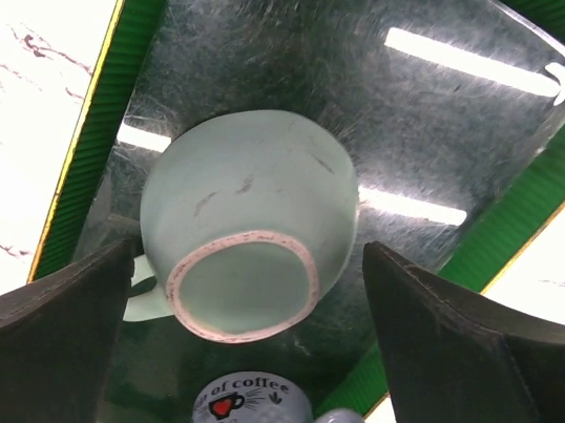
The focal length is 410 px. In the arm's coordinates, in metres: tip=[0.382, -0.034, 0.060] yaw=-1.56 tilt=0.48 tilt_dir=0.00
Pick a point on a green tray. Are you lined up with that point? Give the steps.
Green tray: at (540, 190)
Where the gripper would land: (246, 252)
Gap right in the picture ~ 0.121 m
Gap up in the picture ~ 0.013 m
Picture right, in the arm's axes = (cos(yaw), sin(yaw)) = (cos(-1.56), sin(-1.56)) = (0.011, -1.000)
Picture up, in the arm's axes = (-sin(yaw), cos(yaw)) = (1.000, 0.011)
Move = gap right * picture right + gap up * picture up = 0.121 * (0.011, -1.000) + 0.013 * (1.000, 0.011) = (0.014, -0.121) m
Goal = tip + move = (0.382, -0.034) + (0.014, -0.121) = (0.396, -0.155) m
Distance to move = sqrt(0.014**2 + (-0.121)**2) = 0.122 m
Lined up (within 0.02 m)? 0.122 >= 0.02, so no
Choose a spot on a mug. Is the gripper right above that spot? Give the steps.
Mug: at (248, 205)
Where the gripper would land: (246, 252)
Gap right in the picture ~ 0.002 m
Gap up in the picture ~ 0.027 m
Picture right, in the arm's axes = (cos(yaw), sin(yaw)) = (cos(-1.56), sin(-1.56)) = (0.011, -1.000)
Picture up, in the arm's axes = (-sin(yaw), cos(yaw)) = (1.000, 0.011)
Move = gap right * picture right + gap up * picture up = 0.002 * (0.011, -1.000) + 0.027 * (1.000, 0.011) = (0.027, -0.002) m
Goal = tip + move = (0.382, -0.034) + (0.027, -0.002) = (0.409, -0.036) m
Distance to move = sqrt(0.027**2 + (-0.002)**2) = 0.027 m
Lined up (within 0.02 m)? 0.027 >= 0.02, so no
